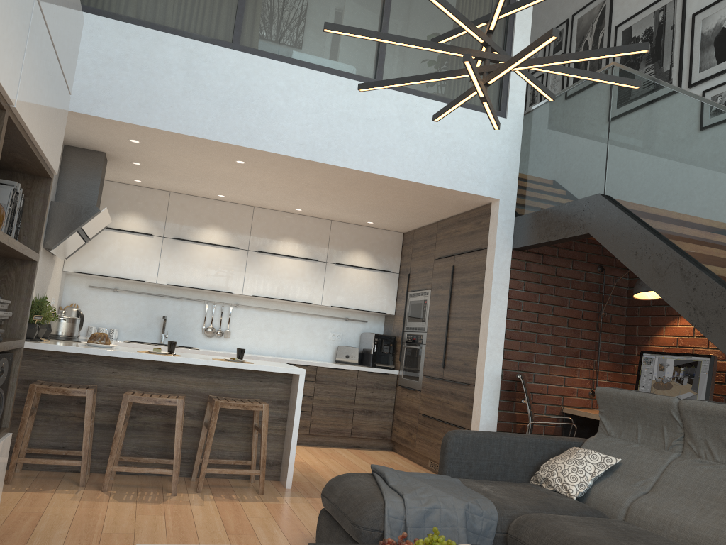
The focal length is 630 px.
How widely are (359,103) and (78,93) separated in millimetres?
2007

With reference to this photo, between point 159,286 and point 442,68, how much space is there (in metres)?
3.62

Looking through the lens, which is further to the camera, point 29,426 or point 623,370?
point 623,370

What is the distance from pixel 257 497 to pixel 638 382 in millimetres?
3129

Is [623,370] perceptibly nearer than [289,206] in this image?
Yes

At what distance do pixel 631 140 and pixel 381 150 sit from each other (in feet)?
5.92

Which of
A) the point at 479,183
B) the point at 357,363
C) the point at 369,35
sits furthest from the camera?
the point at 357,363

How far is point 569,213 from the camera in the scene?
4.56 m

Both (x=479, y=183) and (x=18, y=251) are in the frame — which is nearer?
(x=18, y=251)

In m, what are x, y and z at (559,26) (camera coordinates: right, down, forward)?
(2.26, -2.82, 7.21)

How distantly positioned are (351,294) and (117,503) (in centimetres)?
370

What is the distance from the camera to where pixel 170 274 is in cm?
634

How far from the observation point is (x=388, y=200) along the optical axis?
5724 millimetres

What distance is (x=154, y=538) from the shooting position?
313 centimetres

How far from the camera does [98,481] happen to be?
13.5 ft

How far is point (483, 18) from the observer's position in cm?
232

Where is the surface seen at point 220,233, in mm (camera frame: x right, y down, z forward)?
(-1484, -409, 6532)

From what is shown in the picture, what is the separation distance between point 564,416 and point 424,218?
7.54ft

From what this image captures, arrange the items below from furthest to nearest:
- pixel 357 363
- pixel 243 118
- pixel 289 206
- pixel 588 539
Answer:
1. pixel 357 363
2. pixel 289 206
3. pixel 243 118
4. pixel 588 539

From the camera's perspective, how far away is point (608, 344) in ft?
18.0

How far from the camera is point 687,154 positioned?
3.66m

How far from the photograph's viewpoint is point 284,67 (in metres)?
4.72

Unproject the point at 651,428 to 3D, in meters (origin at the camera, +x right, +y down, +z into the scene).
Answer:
(1.57, 0.85, 3.42)
